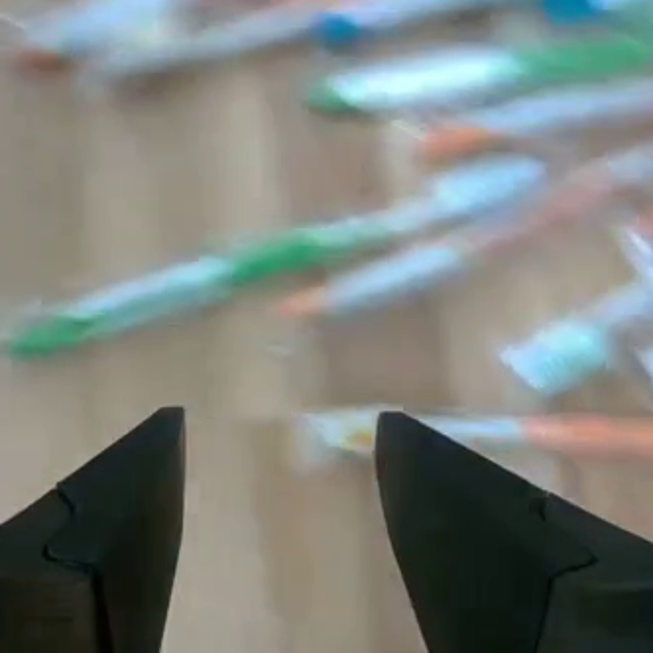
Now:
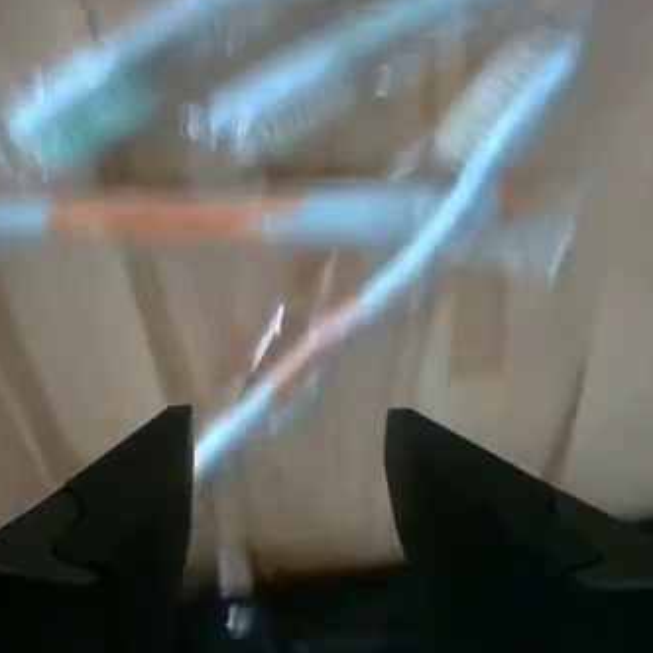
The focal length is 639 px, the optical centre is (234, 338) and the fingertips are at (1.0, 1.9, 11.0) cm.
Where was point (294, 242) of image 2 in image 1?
out of view
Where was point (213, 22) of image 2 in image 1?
[652, 309]
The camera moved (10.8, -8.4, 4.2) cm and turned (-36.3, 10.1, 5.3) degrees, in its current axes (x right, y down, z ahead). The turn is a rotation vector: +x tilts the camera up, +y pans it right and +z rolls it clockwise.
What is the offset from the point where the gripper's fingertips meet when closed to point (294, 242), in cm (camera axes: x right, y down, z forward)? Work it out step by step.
In image 1: out of view, so can't triangulate
Depth by eye ~ 16.7 cm
Right of the camera = (x - centre x) * depth / focal length = (294 - 234) * 16.7 / 639 = 1.6 cm
Down from the camera = (y - centre y) * depth / focal length = (242 - 338) * 16.7 / 639 = -2.5 cm
Offset = (right, down, depth) - fingertips = (1.6, -2.5, 16.7) - (1.0, 1.9, 11.0) = (0.6, -4.4, 5.7) cm
Would the fingertips close on that exact spot? no
